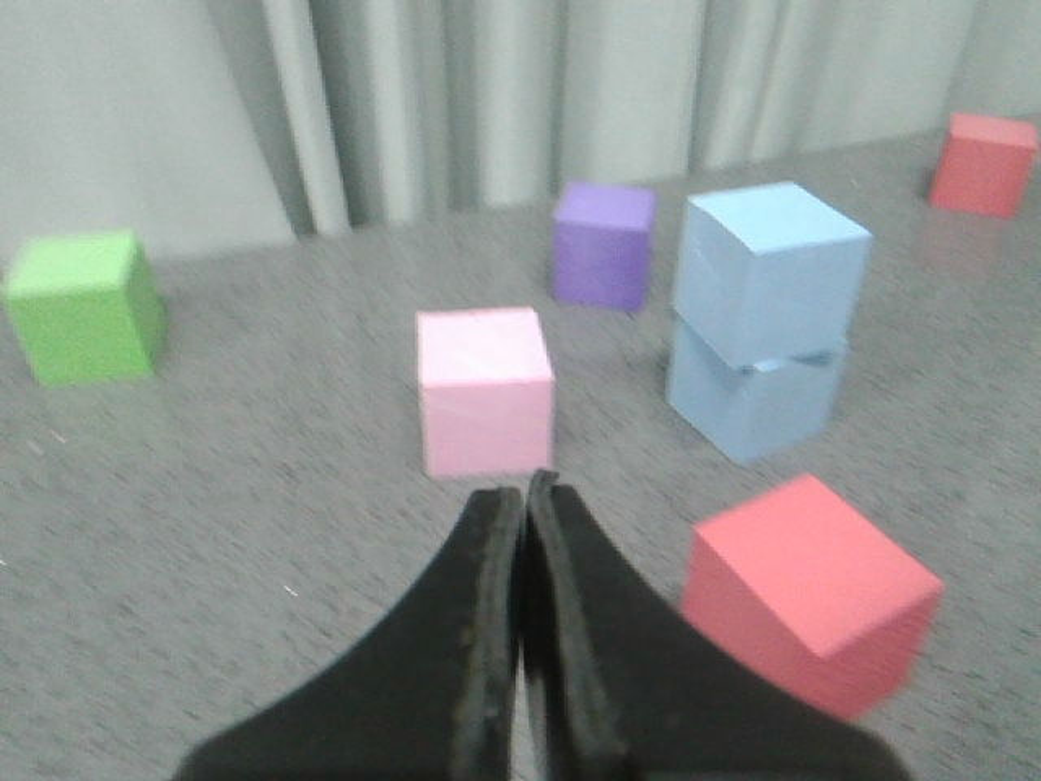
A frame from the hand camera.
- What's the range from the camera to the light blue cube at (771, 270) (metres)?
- From the viewpoint of this photo, the light blue cube at (771, 270) is 0.347 meters away.
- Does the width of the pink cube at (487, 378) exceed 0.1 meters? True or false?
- False.
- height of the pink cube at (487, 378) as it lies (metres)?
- As it sits, the pink cube at (487, 378) is 0.060 meters tall.
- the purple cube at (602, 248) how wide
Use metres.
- The physical width of the purple cube at (602, 248) comes out to 0.062 meters.
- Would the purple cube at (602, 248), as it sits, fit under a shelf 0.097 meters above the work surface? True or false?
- True.
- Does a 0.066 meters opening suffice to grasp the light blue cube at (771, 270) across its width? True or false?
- False.
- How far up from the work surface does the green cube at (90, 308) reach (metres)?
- As it sits, the green cube at (90, 308) is 0.062 meters tall.
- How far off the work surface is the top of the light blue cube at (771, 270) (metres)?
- Measured up from the work surface, the highest point of the light blue cube at (771, 270) is at 0.124 meters.
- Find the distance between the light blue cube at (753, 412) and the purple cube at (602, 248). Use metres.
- A string stretched from the light blue cube at (753, 412) to the purple cube at (602, 248) would measure 0.163 meters.
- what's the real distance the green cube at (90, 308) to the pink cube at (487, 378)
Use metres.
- The 3D distance between the green cube at (90, 308) and the pink cube at (487, 378) comes to 0.233 meters.
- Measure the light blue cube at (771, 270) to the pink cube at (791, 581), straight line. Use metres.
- The estimated distance from the pink cube at (791, 581) to the light blue cube at (771, 270) is 0.134 meters.
